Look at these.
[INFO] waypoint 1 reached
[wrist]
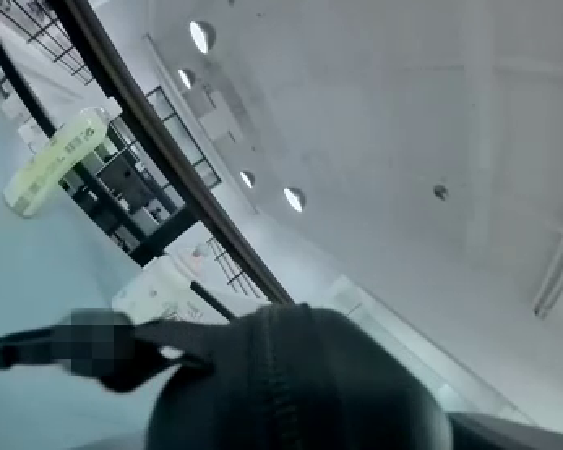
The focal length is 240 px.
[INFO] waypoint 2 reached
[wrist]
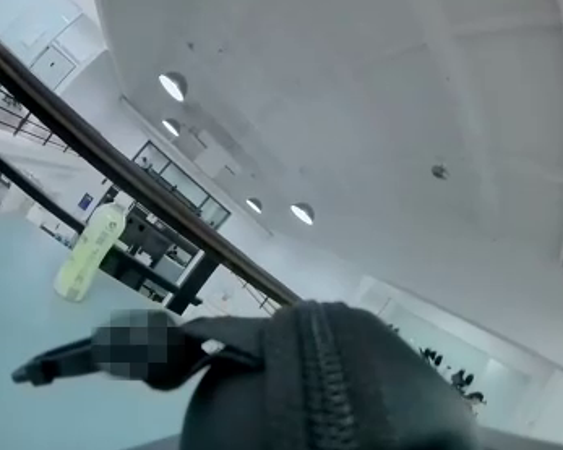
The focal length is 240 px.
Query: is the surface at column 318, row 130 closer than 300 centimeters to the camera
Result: Nope.
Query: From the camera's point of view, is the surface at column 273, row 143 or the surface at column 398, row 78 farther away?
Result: I think the surface at column 273, row 143.
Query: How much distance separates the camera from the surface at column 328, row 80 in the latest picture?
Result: 352 centimeters.
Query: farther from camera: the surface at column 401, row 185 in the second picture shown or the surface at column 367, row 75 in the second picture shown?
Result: The more distant is the surface at column 401, row 185 in the second picture shown.
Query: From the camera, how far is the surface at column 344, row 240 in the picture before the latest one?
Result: Around 504 centimeters.
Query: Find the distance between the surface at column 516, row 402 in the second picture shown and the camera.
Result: It's roughly 231 centimeters from the lens.
